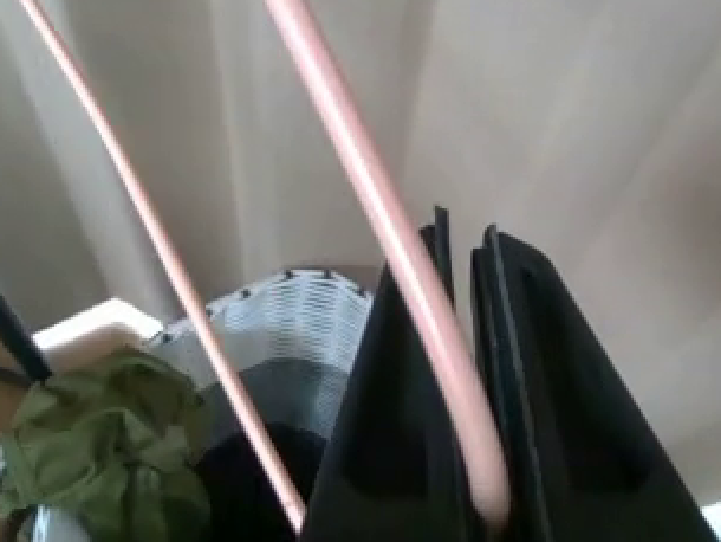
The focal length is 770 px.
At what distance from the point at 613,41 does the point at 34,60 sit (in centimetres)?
48.0

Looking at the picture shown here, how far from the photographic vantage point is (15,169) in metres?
0.882

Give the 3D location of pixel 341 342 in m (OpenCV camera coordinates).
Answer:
(-0.018, 0.075, 0.819)

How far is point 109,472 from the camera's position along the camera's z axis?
0.582 meters

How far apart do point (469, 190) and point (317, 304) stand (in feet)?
0.677

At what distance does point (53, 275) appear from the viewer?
108.6 cm

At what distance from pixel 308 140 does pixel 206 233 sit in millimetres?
236

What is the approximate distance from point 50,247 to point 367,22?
65.6 cm

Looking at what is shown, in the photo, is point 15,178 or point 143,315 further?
point 143,315

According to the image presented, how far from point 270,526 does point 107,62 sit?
0.603m

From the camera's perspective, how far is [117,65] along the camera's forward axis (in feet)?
2.131

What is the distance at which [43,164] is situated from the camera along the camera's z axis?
0.853 metres

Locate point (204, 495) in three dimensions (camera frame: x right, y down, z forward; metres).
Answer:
(-0.143, 0.209, 0.725)

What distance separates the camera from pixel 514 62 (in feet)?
1.736

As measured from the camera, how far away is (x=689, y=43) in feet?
1.508

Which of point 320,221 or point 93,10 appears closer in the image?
point 93,10

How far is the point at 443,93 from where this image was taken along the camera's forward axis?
0.577 m

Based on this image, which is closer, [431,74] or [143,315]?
[431,74]

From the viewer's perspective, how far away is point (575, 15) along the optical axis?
47.7cm

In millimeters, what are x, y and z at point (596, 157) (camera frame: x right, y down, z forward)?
(178, -85, 572)

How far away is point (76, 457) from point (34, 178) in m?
0.433

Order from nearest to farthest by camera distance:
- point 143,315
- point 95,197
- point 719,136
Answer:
point 719,136, point 95,197, point 143,315

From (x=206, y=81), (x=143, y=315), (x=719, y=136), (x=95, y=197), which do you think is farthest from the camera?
(x=143, y=315)
